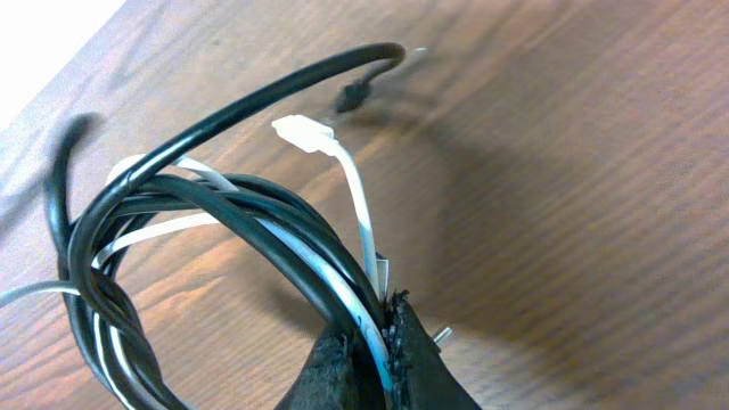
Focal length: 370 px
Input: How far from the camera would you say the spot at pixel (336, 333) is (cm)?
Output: The camera is 8.0 cm from the spot at pixel (336, 333).
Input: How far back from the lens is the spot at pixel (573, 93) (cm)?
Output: 17.2 cm, roughly.
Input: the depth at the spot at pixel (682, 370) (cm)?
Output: It's 13.1 cm away.
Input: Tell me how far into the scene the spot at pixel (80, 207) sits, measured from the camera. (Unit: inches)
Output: It's about 12.5 in away.
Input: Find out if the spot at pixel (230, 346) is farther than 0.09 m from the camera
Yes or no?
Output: yes
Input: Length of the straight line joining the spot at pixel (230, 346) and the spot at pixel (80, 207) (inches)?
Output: Around 8.3 in.
